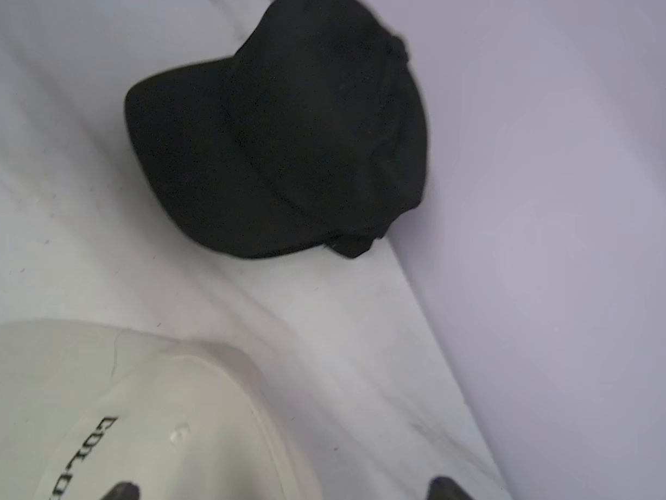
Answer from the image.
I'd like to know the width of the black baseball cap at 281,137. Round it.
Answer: 21 centimeters or so.
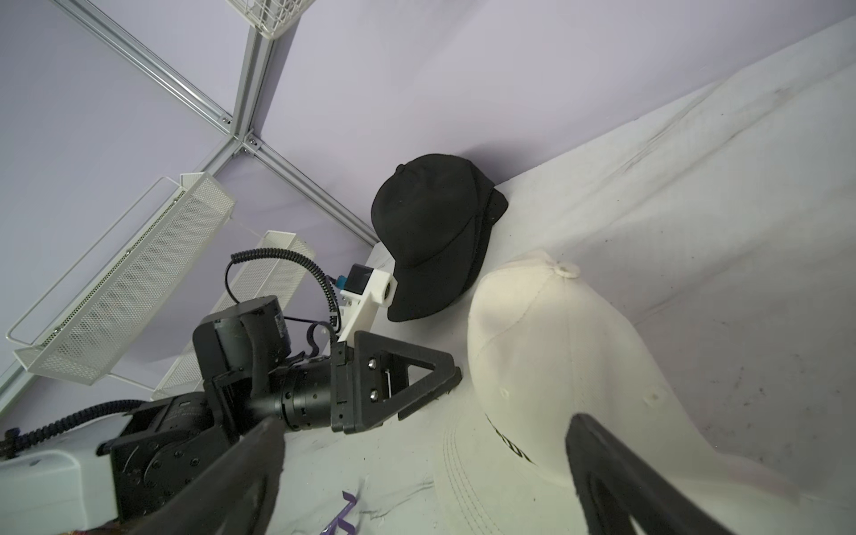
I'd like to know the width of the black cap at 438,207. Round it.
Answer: 16 centimeters or so.
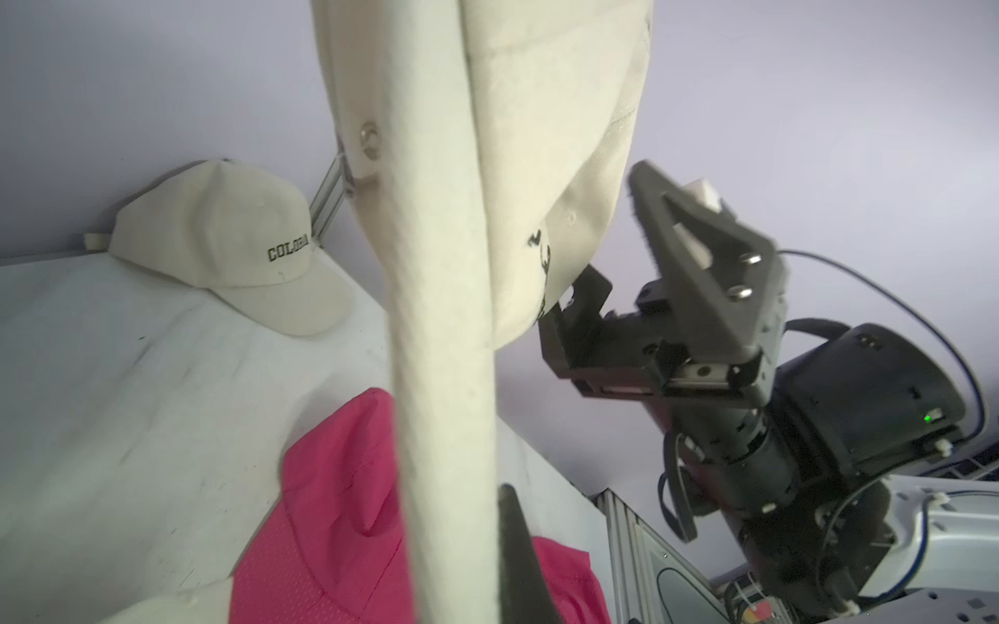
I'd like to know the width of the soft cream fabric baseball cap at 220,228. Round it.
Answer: 15 centimeters or so.
